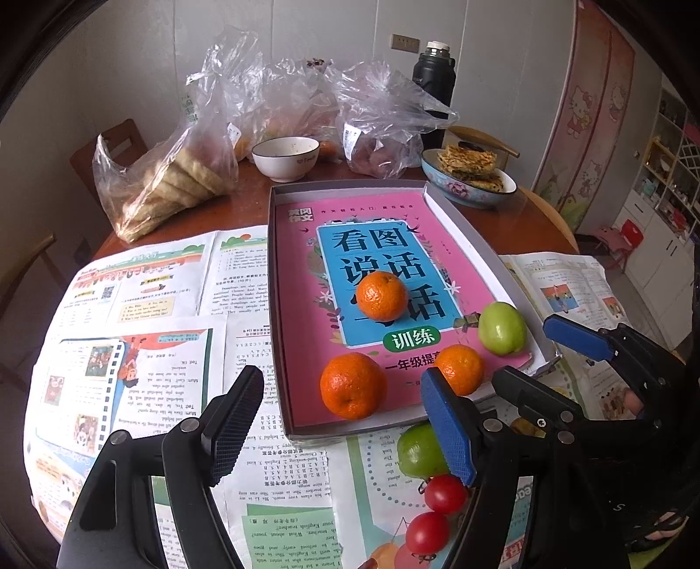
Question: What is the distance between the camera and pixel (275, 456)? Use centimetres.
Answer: roughly 16.1 cm

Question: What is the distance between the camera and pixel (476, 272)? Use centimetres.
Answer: roughly 27.7 cm

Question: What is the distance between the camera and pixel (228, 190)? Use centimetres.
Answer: roughly 38.1 cm

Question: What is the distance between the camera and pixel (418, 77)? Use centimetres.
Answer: roughly 44.1 cm

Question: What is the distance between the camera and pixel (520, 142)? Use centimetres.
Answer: roughly 108.0 cm

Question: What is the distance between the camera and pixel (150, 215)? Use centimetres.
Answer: roughly 30.8 cm

